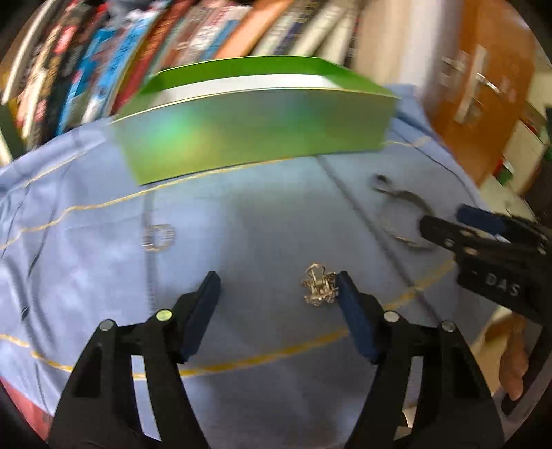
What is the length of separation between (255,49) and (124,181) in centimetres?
28.5

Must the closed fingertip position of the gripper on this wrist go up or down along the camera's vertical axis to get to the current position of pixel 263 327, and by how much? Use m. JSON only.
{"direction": "down", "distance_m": 0.026}

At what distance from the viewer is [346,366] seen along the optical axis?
0.305ft

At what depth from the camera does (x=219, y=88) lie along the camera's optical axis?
0.950ft

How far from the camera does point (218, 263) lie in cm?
13.3

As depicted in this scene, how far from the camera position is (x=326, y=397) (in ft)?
0.27

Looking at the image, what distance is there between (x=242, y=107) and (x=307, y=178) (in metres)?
0.08

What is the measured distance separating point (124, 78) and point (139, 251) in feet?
0.98

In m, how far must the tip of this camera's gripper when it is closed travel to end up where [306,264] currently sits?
0.02

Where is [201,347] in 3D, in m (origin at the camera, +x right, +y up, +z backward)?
(-0.042, -0.072, -0.098)

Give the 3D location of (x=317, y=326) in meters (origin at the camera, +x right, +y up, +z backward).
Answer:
(0.024, -0.062, -0.109)

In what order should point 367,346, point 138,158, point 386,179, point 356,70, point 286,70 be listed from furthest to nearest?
point 356,70, point 286,70, point 386,179, point 138,158, point 367,346

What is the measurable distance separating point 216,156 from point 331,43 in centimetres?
31.8

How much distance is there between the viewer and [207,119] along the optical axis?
147 mm

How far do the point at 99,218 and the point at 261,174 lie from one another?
0.532ft

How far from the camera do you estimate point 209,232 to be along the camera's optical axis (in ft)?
0.48

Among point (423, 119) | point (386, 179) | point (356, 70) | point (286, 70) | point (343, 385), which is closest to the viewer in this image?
point (343, 385)

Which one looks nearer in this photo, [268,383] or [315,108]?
[268,383]

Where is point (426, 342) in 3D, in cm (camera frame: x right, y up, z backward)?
(5.6, -4.6, -5.4)

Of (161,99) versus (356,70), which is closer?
(161,99)

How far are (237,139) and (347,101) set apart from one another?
0.11m

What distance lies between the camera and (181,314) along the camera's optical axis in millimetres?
72

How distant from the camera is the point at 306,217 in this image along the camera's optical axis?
0.523 feet

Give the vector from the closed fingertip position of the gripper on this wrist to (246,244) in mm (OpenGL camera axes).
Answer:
(-20, 18, -12)

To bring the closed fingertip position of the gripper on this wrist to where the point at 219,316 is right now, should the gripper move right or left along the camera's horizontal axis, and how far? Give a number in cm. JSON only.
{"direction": "left", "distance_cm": 3.3}

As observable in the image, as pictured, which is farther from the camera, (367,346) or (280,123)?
(280,123)

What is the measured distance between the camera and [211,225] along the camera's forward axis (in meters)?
0.15
